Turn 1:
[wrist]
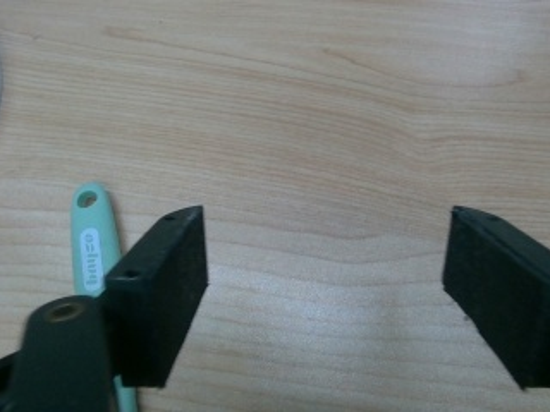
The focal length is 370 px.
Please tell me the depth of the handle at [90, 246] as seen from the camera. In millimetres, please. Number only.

141

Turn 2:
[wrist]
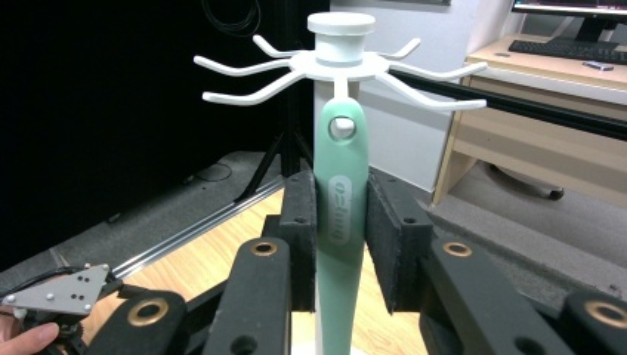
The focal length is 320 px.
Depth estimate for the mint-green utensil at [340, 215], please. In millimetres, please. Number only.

108

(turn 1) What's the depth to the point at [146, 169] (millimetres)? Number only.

162

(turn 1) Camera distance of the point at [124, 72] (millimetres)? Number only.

186

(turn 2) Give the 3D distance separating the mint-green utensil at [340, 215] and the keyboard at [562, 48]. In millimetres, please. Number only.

1555

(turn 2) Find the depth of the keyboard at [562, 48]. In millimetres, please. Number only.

1224

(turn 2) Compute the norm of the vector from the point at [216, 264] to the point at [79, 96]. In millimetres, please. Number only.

1018

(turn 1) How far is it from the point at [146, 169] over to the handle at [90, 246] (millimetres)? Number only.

40

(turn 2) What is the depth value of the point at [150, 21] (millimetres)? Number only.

1253

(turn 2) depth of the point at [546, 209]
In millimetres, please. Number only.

1589

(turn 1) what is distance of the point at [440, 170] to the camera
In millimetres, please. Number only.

154

